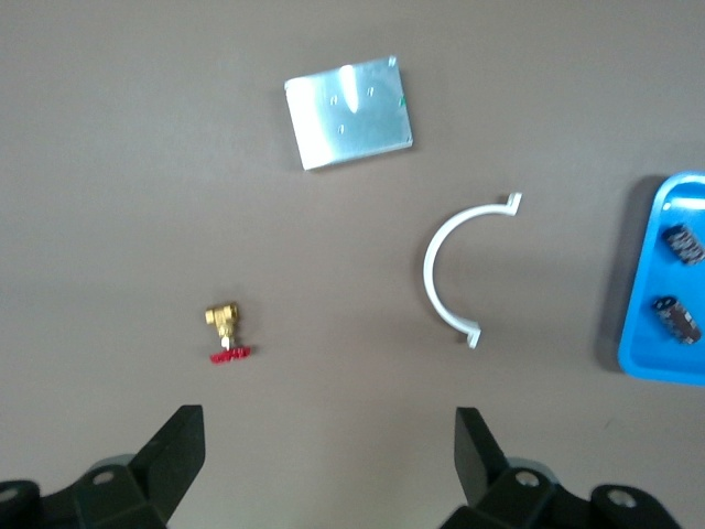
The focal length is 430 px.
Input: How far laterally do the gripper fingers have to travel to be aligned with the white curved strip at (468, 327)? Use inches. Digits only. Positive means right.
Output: 6.0
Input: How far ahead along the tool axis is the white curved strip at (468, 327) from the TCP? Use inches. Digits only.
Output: 14.8
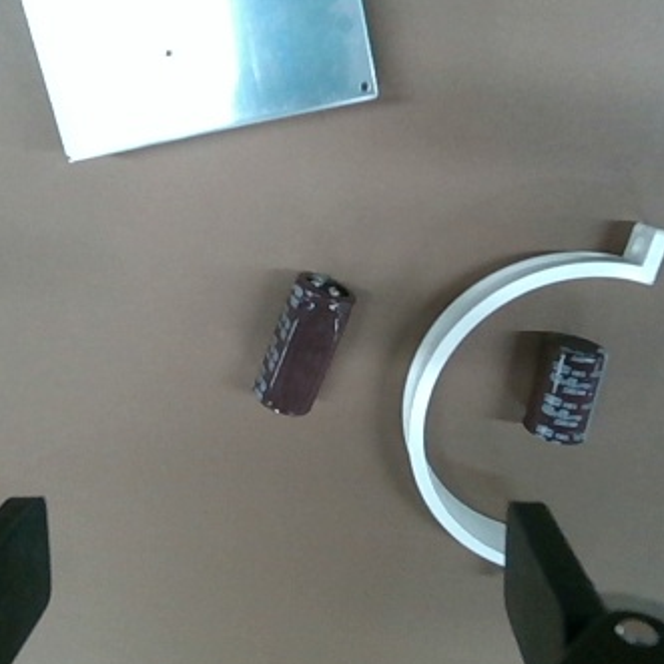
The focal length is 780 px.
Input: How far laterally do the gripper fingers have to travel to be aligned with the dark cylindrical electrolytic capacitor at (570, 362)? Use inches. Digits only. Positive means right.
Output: 4.8
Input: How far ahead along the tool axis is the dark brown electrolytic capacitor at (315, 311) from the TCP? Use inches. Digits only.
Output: 7.4
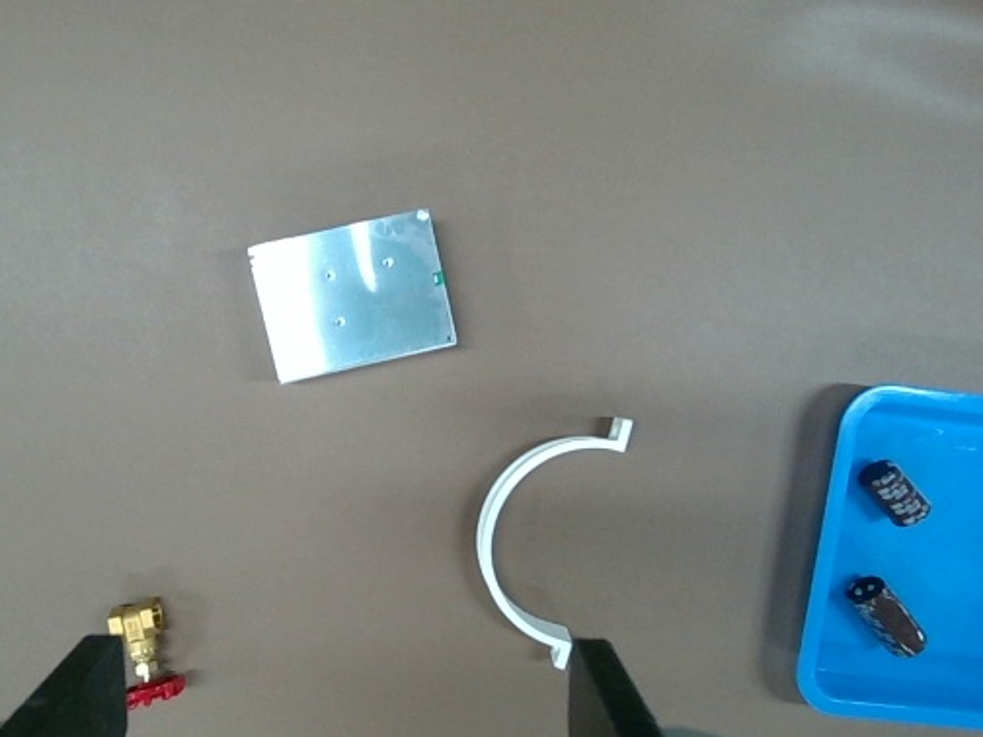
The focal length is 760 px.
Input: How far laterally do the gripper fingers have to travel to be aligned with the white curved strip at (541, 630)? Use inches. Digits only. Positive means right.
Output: 4.8
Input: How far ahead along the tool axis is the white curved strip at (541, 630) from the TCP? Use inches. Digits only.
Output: 15.8
